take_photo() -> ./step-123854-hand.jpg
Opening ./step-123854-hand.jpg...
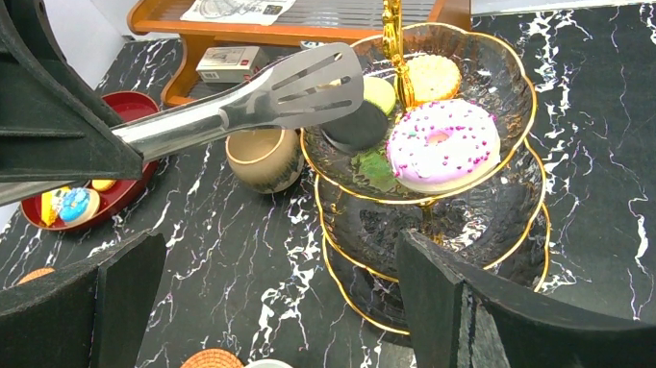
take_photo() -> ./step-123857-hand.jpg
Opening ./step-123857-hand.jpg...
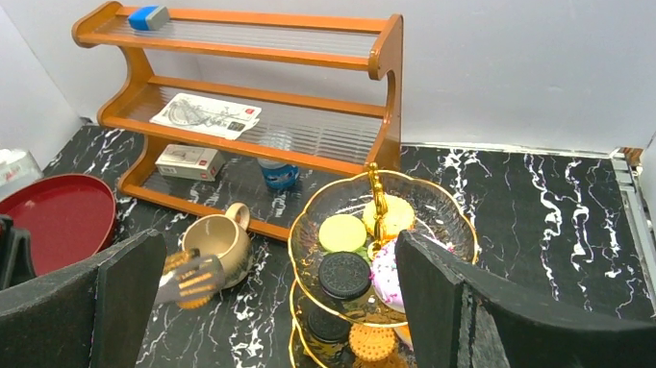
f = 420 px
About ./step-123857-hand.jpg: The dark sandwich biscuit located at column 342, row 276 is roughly 42 millimetres across.
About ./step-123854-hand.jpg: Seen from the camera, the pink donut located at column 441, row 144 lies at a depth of 248 millimetres.
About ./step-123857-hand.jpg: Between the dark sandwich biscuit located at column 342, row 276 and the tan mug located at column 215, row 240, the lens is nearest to the dark sandwich biscuit.
